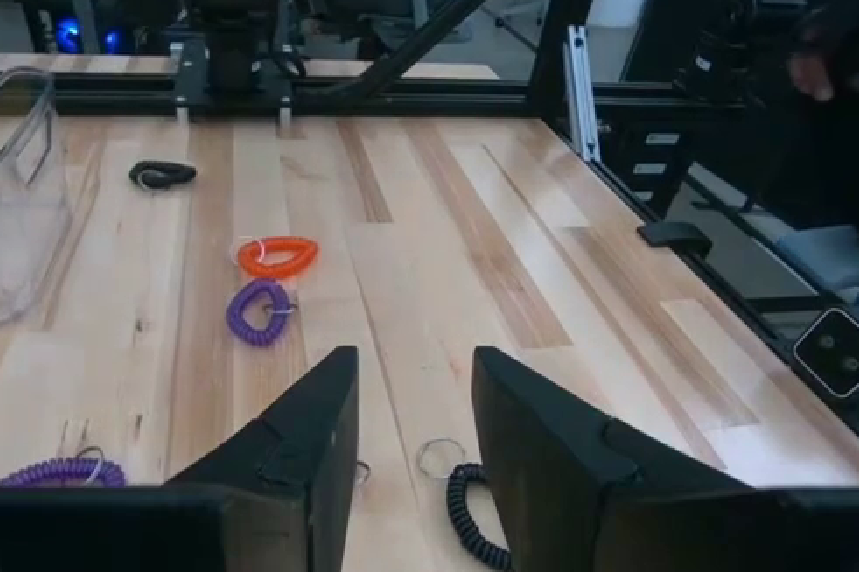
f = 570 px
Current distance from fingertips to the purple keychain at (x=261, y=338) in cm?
roughly 26.3 cm
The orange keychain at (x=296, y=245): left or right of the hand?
left
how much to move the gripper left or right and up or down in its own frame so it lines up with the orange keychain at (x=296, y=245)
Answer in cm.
6.6 cm left, 7.1 cm down
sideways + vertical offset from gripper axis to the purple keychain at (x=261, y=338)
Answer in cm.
7.9 cm left, 10.5 cm down
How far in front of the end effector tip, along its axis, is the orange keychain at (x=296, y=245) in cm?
roughly 32.0 cm
